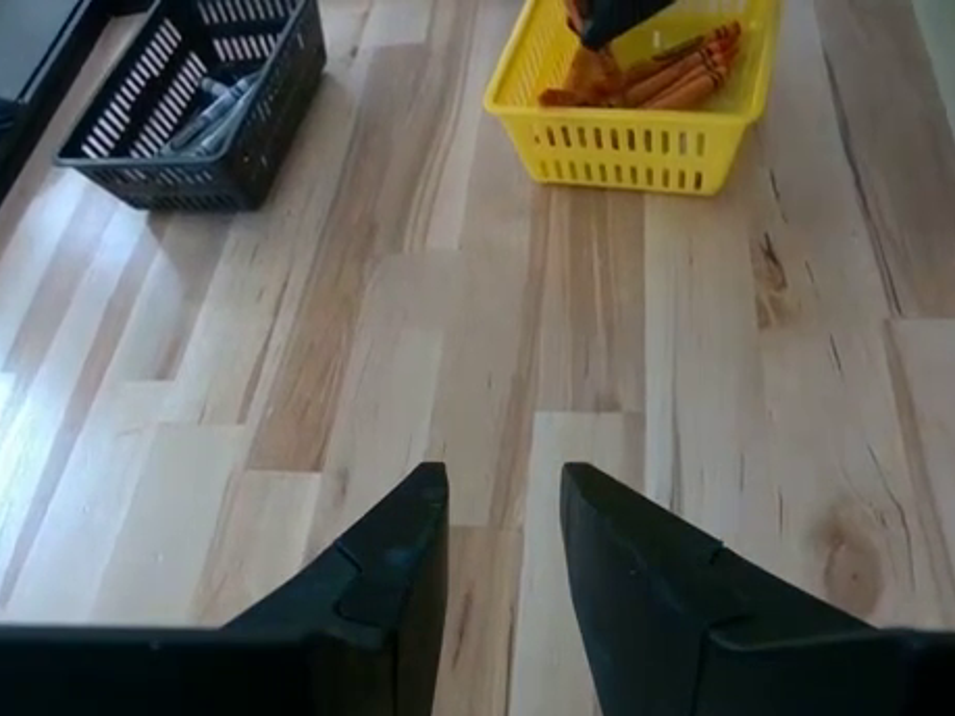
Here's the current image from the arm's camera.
Horizontally, the yellow tray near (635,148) is offset from the gripper to the right.
For the fingertips to be even with the yellow tray, the arm must advance 0.21 m.
